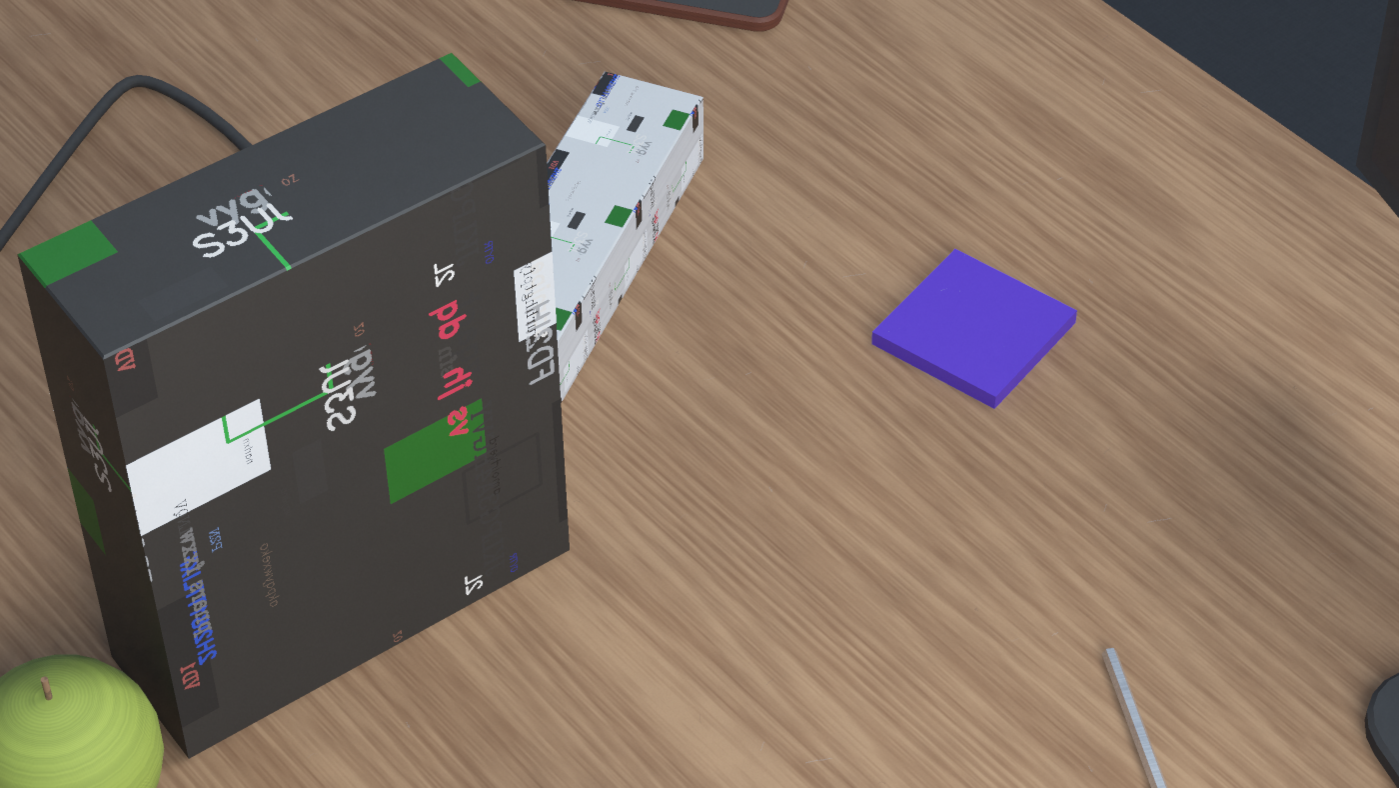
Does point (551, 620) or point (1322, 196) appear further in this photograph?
point (1322, 196)

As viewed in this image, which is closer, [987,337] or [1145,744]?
[1145,744]

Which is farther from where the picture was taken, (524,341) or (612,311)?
(612,311)

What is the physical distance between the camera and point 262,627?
3.682 feet

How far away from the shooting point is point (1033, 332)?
127.8 centimetres

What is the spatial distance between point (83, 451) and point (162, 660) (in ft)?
0.287

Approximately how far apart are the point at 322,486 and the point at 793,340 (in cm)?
26.3

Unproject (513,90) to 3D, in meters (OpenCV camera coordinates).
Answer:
(-0.083, -0.135, 1.392)

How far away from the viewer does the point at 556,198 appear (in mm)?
1291

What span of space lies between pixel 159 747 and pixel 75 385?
0.478ft

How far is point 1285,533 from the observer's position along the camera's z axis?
121.4cm

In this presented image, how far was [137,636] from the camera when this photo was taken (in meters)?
1.124

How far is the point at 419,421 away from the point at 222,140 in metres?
0.313

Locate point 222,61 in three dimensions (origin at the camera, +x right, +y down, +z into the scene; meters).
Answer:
(-0.214, -0.149, 1.407)

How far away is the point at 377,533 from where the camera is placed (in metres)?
1.129

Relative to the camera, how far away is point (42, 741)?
42.32 inches

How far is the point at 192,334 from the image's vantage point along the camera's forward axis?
39.62 inches

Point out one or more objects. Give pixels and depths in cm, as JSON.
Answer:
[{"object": "box", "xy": [310, 396], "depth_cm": 106.0}]
